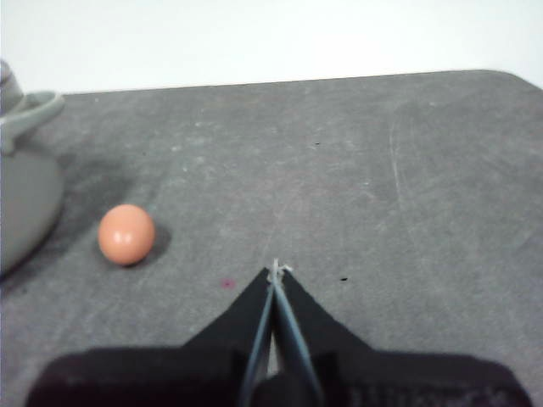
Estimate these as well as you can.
Side of the egg at (125, 235) with respect to the end effector: left or right? Reply in plain English.
Answer: Left, I think.
The pot at (25, 195): how far in front of the fingers, along the direction the hand points? [cm] Reply in plain English.
Answer: 16.7 cm or so.
After going 40 cm forward, am I still short of the egg at (125, 235)? Write 1 for yes and 0 for no.
Answer: 0
Relative to my gripper, is the pot at (25, 195) on the left or the right? Reply in plain English.
Answer: My answer: left.
